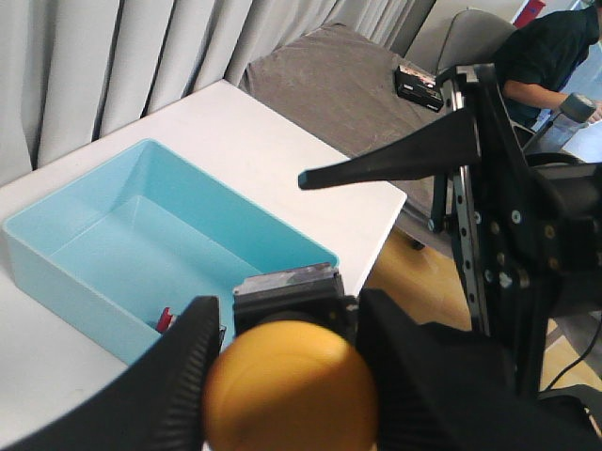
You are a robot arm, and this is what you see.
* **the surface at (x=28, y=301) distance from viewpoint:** 0.522 metres
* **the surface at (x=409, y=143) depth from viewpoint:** 0.196 metres
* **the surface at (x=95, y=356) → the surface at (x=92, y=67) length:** 0.353 metres
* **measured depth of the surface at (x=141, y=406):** 0.072 metres
